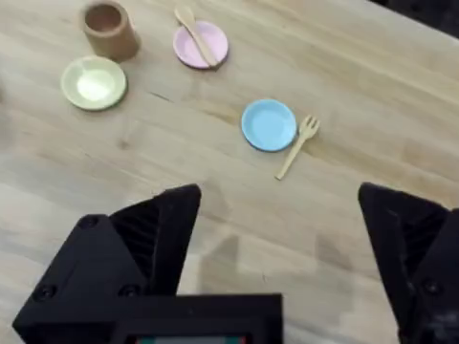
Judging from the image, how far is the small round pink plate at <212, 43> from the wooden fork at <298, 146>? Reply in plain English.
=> Somewhere around 0.202 m.
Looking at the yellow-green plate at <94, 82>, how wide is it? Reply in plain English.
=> 0.083 m or so.
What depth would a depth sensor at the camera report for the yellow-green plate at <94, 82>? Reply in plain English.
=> The camera is 0.474 m from the yellow-green plate at <94, 82>.
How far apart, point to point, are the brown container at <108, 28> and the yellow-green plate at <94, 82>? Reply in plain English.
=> Straight line: 0.077 m.
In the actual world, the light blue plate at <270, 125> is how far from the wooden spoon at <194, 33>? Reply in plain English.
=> About 0.179 m, straight-line.
